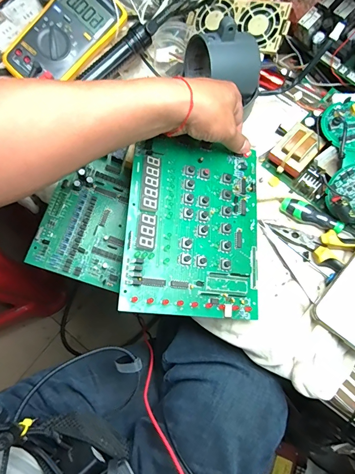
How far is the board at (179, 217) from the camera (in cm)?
37.1
